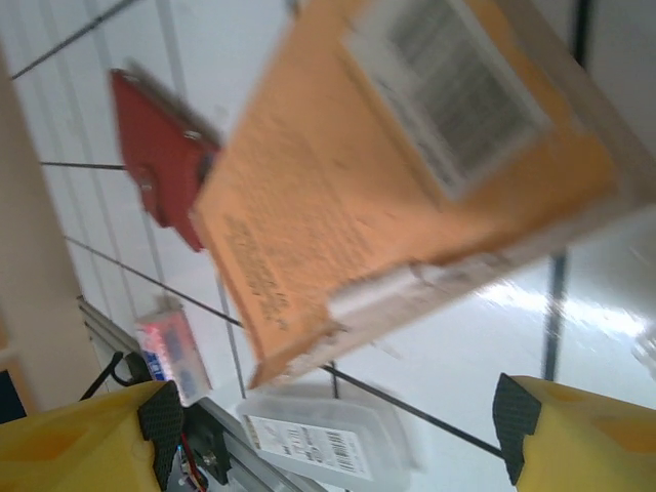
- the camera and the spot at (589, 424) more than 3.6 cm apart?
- yes
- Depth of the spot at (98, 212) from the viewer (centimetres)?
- Estimated at 40.7 cm.
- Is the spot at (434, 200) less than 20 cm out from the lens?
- yes
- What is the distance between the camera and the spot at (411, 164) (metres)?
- The spot at (411, 164) sits about 0.111 m away.
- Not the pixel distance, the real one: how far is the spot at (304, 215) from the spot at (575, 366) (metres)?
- Somewhere around 0.100 m.
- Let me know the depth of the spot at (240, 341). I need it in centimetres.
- The depth is 27.4 cm.
